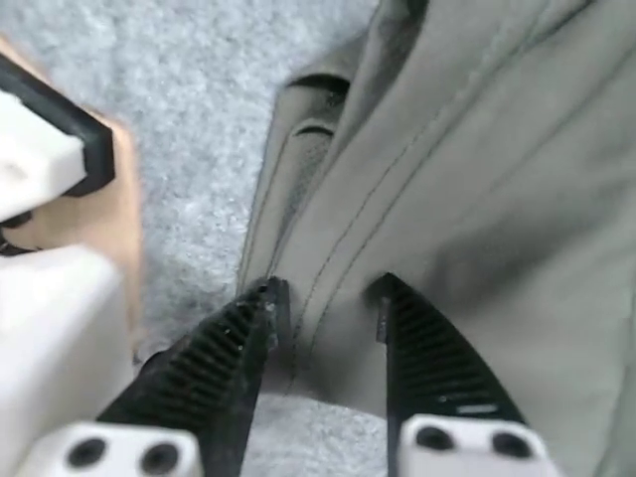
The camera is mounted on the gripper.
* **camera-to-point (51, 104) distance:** 4 inches
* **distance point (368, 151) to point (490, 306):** 2 inches
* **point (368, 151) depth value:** 4 inches
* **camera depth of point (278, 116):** 4 inches
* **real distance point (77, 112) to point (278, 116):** 2 inches
